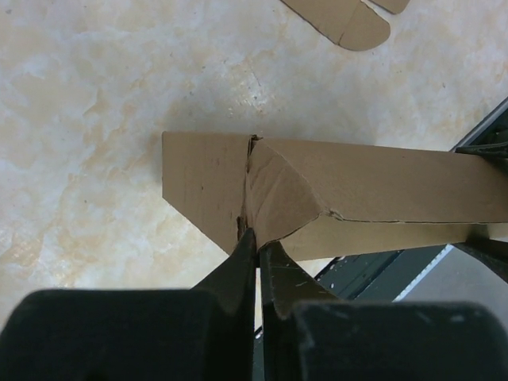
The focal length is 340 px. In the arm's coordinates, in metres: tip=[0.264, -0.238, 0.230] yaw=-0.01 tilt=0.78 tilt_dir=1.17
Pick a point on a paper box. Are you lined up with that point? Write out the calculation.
Paper box: at (340, 198)
Where the gripper would land if it went straight down: (184, 178)
Offset right in the picture: about 0.020 m
Offset up in the picture: about 0.020 m (measured in the arm's xy plane; from this camera angle, the point appears below the landing spot)
Picture right, in the arm's axes = (cos(yaw), sin(yaw)) = (cos(-0.01), sin(-0.01)) = (1.000, -0.010)
Picture up, in the arm's axes = (-sin(yaw), cos(yaw)) = (0.010, 1.000)
Move = offset right * picture right + offset up * picture up = 0.020 * (1.000, -0.010) + 0.020 * (0.010, 1.000) = (0.020, 0.020) m
Goal = tip + move = (0.264, -0.238) + (0.020, 0.020) = (0.284, -0.218) m
Distance to move = sqrt(0.020^2 + 0.020^2) = 0.028 m
Lined up (within 0.02 m)? 0.028 >= 0.02, so no
